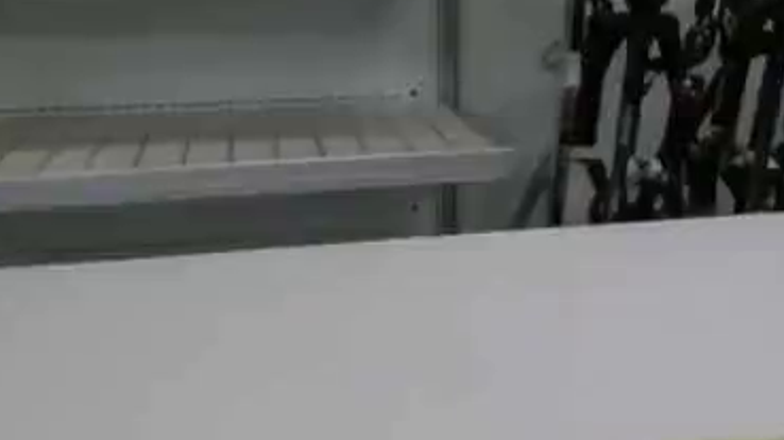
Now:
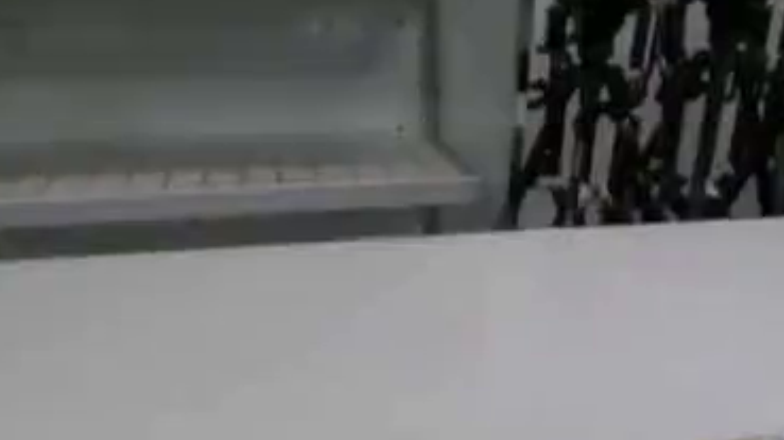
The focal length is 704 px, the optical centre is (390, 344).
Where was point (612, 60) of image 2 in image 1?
[667, 8]
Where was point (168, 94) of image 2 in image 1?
[143, 53]
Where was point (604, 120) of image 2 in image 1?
[660, 79]
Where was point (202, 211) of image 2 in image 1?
[182, 192]
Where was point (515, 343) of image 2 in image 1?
[644, 417]
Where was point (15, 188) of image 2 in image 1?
out of view
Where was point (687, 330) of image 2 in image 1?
out of view
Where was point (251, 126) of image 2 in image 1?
[241, 90]
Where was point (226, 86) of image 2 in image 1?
[210, 42]
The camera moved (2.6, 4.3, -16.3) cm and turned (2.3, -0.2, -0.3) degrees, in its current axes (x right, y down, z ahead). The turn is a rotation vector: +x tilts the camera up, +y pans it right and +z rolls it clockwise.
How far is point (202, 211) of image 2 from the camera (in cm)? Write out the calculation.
Same point in image 1: (182, 192)
Lens distortion: small
Without the rotation = (182, 192) rotated by (-2.3, 0.2, 0.3) degrees = (187, 220)
Shift in x = 187 - 202 = -15 px
Pixels from centre = 187 - 390 = -203 px
Depth = (focal length * move right - pixels from centre * move ahead) / shift = (704 * 2.6 - (-203) * (-16.3)) / (-15) = (1830.4 - 3308.9) / (-15) = -1478.5 / (-15) = 98.6 cm
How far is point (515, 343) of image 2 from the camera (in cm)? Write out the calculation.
Same point in image 1: (644, 417)
Lens distortion: small
Without the rotation = (644, 417) rotated by (-2.3, 0.2, 0.3) degrees = (648, 447)
Shift in x = 648 - 515 = 133 px
Pixels from centre = 648 - 390 = 258 px
Depth = (focal length * move right - pixels from centre * move ahead) / shift = (704 * 2.6 - 258 * (-16.3)) / 133 = (1830.4 - (-4205.4)) / 133 = 6035.8 / 133 = 45.4 cm
